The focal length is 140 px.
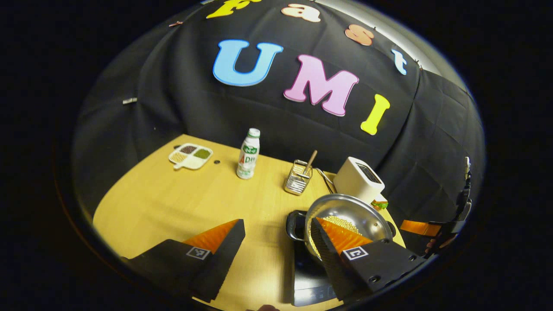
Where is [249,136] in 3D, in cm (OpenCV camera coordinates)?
(-8.3, -7.9, 42.4)

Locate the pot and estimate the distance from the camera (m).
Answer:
(350, 210), 0.351 m

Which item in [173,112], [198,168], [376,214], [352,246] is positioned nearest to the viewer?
[352,246]

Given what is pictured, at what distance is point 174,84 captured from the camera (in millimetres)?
483

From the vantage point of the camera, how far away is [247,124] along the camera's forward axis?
68.7cm

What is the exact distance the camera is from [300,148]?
30.48 inches

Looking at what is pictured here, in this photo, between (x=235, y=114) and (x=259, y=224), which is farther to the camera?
(x=235, y=114)

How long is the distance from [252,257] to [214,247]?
0.789ft

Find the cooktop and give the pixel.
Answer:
(307, 276)

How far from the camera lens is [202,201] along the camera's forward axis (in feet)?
1.14

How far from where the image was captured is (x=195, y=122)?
63.1cm

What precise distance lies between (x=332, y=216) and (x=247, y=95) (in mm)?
677

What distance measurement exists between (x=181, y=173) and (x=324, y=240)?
49.4cm

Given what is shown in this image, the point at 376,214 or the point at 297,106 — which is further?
the point at 297,106

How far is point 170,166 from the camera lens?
414 mm

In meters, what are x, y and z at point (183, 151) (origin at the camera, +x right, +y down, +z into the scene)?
(-0.391, -0.034, 0.491)

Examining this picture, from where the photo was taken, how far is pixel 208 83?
54.0cm

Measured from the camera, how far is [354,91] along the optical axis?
0.58 m

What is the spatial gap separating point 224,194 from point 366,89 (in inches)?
35.35
